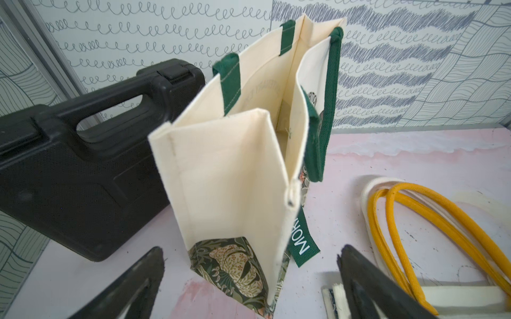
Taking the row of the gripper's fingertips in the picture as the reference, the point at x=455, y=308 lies below it.
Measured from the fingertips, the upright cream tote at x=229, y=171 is 4.9 cm away.
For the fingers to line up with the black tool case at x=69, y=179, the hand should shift 17.4 cm left.
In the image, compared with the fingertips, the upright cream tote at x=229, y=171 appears higher.
